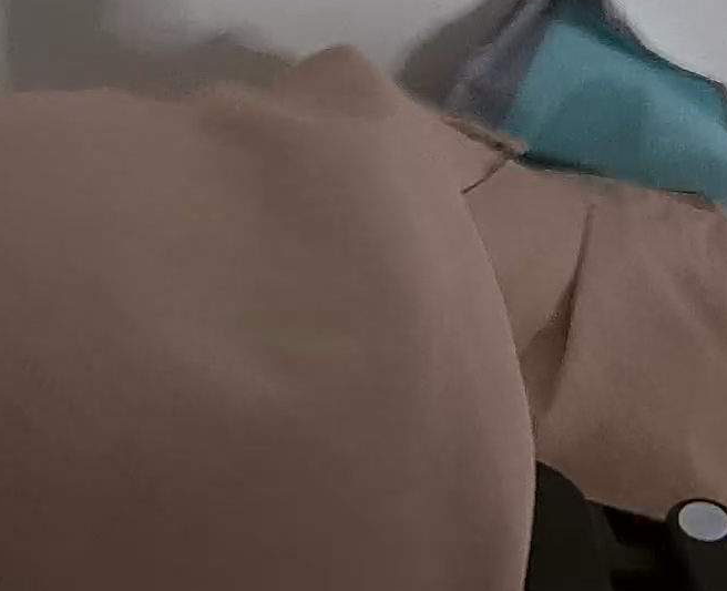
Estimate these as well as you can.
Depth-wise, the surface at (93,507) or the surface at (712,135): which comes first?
surface at (93,507)
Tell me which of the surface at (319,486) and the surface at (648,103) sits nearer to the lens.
surface at (319,486)
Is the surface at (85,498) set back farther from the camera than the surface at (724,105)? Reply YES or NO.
NO.
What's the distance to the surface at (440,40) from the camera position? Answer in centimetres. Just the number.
26
